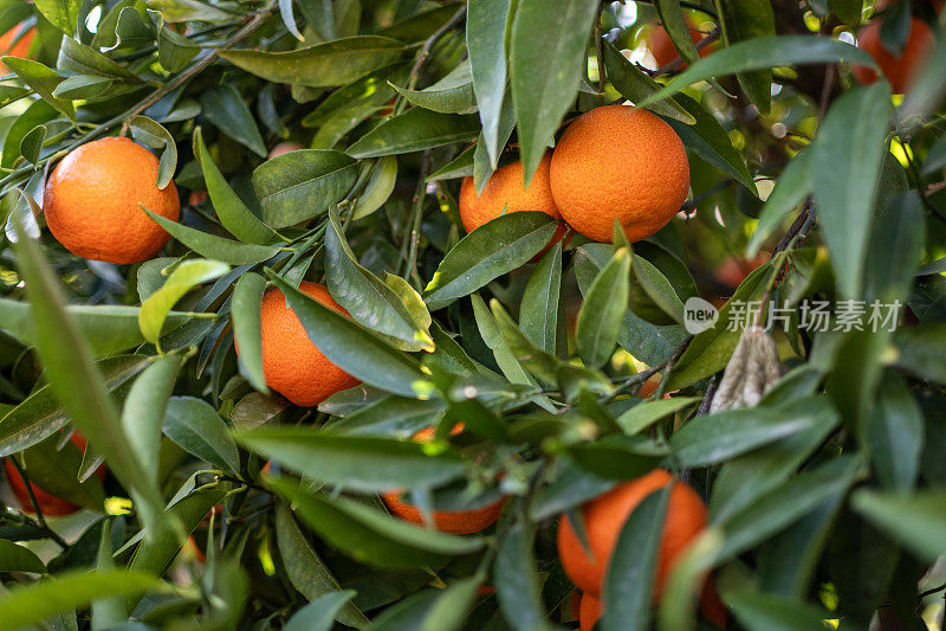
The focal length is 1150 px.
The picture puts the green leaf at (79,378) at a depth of 0.42 metres.
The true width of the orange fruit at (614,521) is 0.06 metres.
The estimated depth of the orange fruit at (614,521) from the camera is 0.47 metres.
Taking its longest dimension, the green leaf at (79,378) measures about 0.12 metres.
